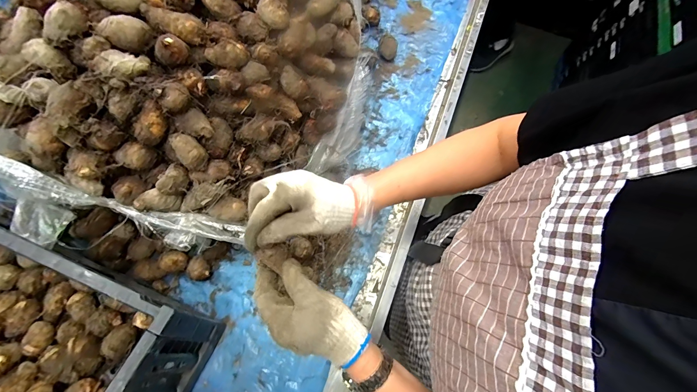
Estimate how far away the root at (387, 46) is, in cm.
67.4
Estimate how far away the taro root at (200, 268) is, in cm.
53.8
